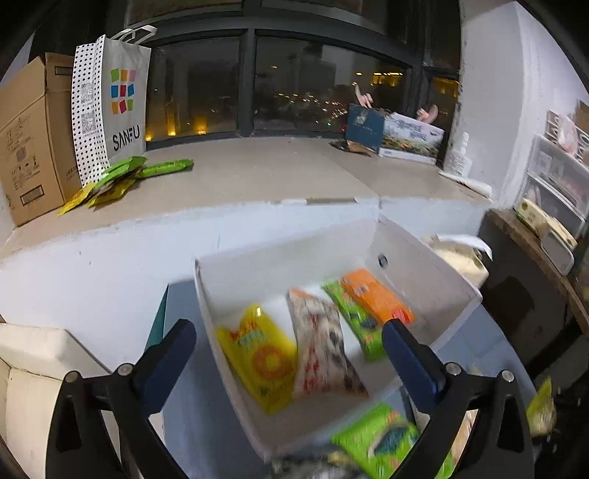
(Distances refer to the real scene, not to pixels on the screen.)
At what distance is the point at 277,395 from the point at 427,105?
3.757 feet

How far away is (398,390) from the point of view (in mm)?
232

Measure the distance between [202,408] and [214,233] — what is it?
0.797ft

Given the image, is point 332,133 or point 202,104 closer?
point 202,104

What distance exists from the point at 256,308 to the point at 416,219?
0.372 meters

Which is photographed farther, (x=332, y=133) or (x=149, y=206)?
(x=332, y=133)

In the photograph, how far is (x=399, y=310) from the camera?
0.301 m

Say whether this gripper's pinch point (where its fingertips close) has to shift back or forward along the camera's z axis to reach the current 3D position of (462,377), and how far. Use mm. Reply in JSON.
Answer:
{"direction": "back", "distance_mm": 76}

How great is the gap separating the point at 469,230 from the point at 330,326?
58.7 centimetres

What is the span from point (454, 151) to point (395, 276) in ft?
2.095

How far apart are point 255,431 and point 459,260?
1.309 ft

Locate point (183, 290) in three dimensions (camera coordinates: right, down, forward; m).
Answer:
(-0.180, 0.059, 0.348)

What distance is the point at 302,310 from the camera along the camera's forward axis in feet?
0.898

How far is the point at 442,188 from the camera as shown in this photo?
0.483 metres

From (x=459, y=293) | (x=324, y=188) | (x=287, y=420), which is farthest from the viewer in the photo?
(x=324, y=188)

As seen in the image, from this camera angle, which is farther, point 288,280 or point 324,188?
point 324,188

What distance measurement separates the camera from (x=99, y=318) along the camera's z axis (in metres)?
0.356

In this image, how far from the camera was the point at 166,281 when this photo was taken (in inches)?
13.83

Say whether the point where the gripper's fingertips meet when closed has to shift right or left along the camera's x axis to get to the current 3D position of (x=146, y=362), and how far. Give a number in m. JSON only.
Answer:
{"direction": "left", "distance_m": 0.054}

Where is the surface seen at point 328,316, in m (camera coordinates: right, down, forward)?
(0.044, 0.071, 0.255)

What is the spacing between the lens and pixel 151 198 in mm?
322

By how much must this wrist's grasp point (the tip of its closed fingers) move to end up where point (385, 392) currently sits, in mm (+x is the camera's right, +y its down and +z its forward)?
(70, 65, 1)

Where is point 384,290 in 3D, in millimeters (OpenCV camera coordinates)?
(147, 55, 330)

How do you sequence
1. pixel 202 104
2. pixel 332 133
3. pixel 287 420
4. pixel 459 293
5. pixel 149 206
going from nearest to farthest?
pixel 287 420
pixel 459 293
pixel 149 206
pixel 202 104
pixel 332 133

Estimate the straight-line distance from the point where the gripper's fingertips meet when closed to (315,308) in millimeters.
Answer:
146

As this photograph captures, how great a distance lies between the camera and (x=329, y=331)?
0.777 ft

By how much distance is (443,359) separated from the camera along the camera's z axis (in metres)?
0.261
